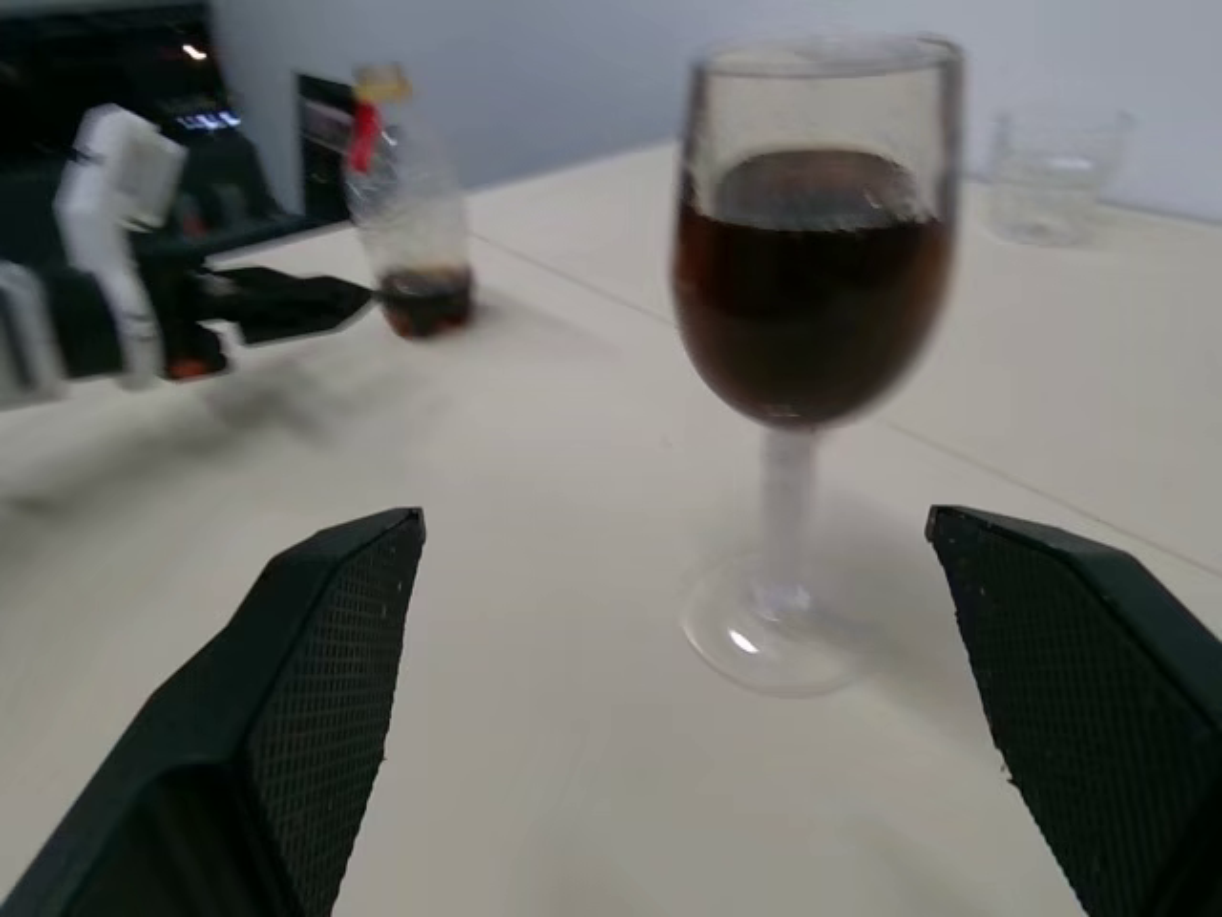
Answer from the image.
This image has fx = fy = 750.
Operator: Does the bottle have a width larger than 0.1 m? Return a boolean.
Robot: false
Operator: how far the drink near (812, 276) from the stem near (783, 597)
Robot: Roughly 0.137 m in a straight line.
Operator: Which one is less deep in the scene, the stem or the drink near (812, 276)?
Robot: The nearer one is the drink.
